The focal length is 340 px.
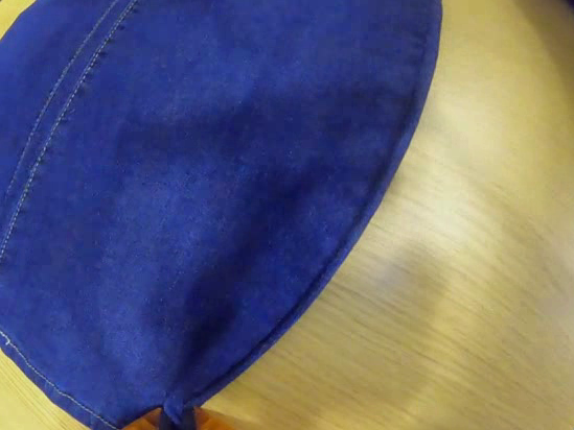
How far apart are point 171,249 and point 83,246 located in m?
0.054

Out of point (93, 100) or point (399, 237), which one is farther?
point (93, 100)

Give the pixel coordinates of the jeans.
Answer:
(184, 152)

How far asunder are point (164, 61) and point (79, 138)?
0.230 ft

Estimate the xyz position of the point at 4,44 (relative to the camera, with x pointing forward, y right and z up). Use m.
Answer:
(0.200, -0.245, 0.213)

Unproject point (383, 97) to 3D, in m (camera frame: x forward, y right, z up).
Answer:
(0.136, 0.045, 0.058)

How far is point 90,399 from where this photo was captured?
0.130m

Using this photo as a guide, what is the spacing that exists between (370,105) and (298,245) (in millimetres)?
75

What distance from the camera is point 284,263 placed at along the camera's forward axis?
0.436 ft

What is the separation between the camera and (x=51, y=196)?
0.509ft

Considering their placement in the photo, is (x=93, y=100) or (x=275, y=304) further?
(x=93, y=100)

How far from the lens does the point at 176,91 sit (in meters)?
0.154

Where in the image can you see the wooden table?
[487,279]

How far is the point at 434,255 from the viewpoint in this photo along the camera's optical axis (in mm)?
128

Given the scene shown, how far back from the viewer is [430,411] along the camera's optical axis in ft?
0.374

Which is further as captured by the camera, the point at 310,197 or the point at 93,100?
the point at 93,100

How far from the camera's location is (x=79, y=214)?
0.151 m

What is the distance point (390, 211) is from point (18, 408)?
0.267 metres

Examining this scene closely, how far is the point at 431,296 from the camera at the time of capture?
125mm
